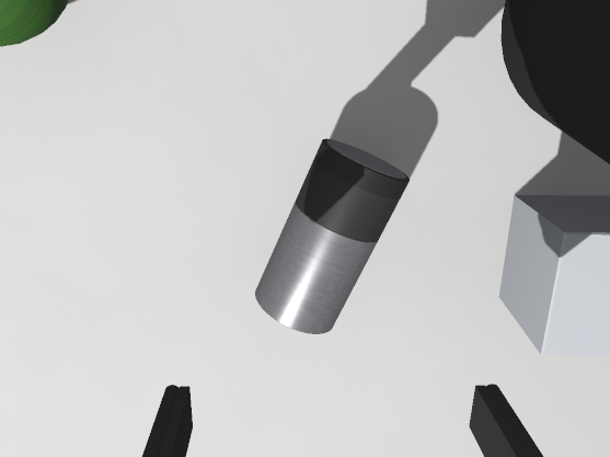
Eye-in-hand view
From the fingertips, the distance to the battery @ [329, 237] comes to 4.5 centimetres.
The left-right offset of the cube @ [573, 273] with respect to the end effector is 6.1 centimetres to the right.
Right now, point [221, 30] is 10.3 centimetres from the gripper tips.
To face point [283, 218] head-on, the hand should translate 1.0 centimetres to the left and 1.8 centimetres up.
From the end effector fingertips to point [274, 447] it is 10.0 centimetres.
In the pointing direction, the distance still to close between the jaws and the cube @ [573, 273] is 2.8 centimetres.
